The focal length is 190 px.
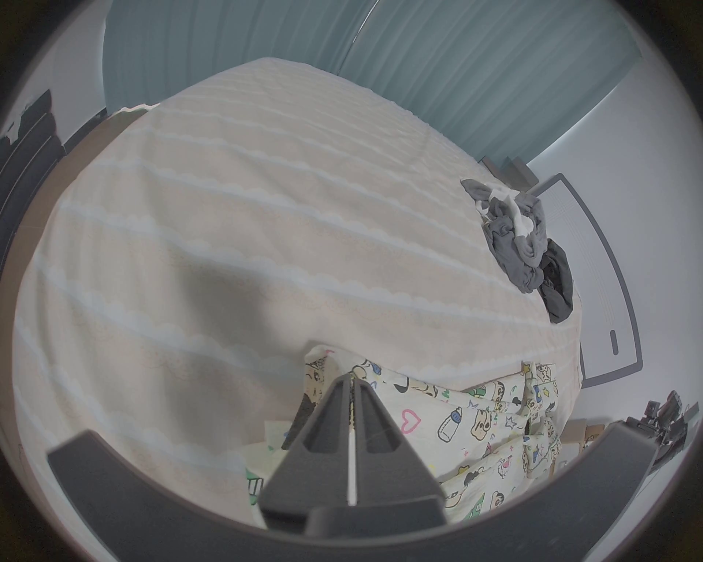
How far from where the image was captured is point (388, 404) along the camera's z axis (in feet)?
0.427

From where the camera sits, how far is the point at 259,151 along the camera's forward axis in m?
0.206

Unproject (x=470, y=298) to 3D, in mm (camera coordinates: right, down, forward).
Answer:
(184, 27, 263)

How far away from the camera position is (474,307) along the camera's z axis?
10.18 inches

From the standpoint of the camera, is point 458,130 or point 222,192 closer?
point 222,192

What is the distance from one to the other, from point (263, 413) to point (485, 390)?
10.08 inches

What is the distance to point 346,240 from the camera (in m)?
0.202

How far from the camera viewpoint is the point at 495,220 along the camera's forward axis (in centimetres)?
38.9

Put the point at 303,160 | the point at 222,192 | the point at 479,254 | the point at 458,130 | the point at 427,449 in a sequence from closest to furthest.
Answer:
the point at 427,449 < the point at 222,192 < the point at 303,160 < the point at 479,254 < the point at 458,130

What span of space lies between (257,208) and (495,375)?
38.3 cm

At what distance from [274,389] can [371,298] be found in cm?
11.7

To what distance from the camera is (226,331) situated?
12.1cm

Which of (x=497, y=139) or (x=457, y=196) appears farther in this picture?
(x=497, y=139)

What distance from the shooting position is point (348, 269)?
18.9 centimetres

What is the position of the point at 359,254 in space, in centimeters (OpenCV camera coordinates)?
(0.8, -2.8, 20.2)

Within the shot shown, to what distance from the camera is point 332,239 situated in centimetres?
19.5

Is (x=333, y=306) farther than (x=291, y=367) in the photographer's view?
Yes

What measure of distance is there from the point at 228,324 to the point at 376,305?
0.433ft

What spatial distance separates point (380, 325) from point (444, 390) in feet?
0.296

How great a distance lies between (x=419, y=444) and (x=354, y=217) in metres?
0.241

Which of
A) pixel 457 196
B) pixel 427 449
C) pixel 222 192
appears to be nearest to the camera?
pixel 427 449

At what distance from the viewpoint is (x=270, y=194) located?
186mm

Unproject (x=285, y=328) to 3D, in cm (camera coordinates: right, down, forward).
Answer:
(-5.1, 3.8, 14.1)
